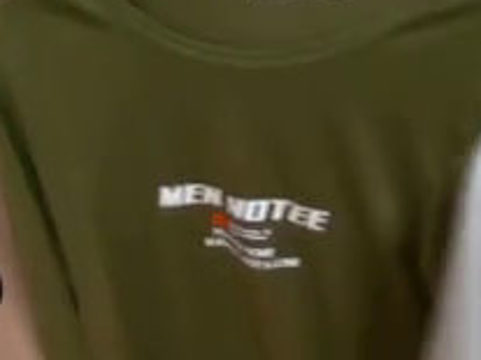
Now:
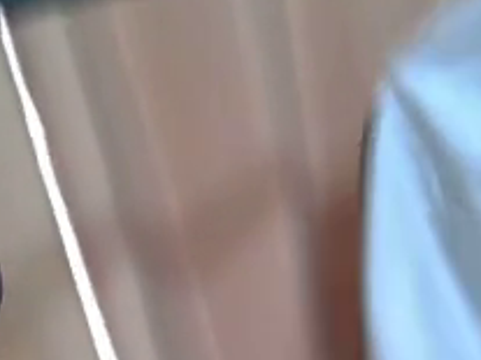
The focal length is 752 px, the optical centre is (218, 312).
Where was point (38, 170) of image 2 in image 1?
out of view
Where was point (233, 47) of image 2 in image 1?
out of view
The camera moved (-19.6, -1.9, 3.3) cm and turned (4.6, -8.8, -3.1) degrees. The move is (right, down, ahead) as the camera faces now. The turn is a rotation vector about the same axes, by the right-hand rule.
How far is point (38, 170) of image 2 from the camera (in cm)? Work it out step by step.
Same point in image 1: out of view, so can't triangulate
Depth ≈ 60.3 cm
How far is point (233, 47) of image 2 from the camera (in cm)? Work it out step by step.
Same point in image 1: out of view, so can't triangulate
Depth ≈ 62.8 cm
